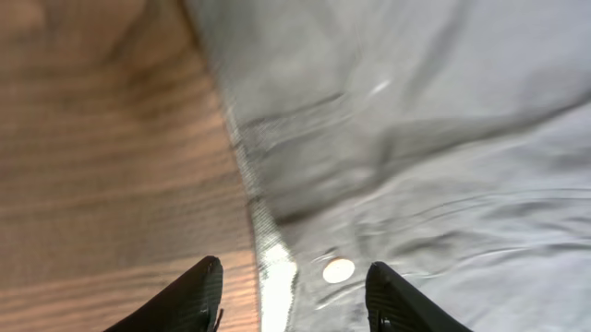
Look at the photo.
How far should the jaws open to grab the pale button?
20 millimetres
